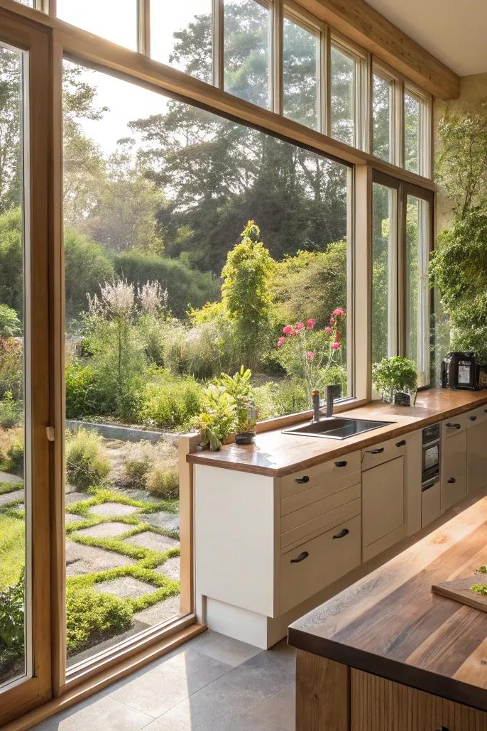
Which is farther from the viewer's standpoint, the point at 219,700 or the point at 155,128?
the point at 155,128

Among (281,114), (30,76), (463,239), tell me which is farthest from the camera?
(463,239)

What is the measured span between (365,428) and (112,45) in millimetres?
2400

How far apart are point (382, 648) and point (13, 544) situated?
5.53 feet

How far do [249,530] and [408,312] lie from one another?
318cm

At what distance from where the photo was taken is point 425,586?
1610mm

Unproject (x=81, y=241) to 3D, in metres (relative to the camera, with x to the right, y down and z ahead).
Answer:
(-0.70, -0.54, 3.10)

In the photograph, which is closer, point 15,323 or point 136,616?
point 15,323

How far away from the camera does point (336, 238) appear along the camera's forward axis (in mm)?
4969

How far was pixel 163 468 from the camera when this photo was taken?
381 centimetres

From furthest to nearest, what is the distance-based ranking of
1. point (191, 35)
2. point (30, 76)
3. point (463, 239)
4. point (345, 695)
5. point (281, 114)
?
point (463, 239)
point (281, 114)
point (191, 35)
point (30, 76)
point (345, 695)

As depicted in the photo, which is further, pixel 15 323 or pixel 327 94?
pixel 327 94

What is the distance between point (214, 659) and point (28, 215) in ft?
6.52

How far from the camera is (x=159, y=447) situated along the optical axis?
378 centimetres

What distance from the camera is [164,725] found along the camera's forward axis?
2650 millimetres

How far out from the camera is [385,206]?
535cm

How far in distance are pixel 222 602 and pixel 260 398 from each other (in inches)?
50.8

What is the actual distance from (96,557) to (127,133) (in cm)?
199

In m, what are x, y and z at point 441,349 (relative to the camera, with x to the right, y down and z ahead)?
(1.72, -0.14, 6.20)

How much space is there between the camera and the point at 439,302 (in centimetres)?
617

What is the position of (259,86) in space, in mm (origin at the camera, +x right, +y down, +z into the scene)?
(87, -1515, 3840)

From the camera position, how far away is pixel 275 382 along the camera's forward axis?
4427mm

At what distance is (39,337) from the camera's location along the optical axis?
266 cm
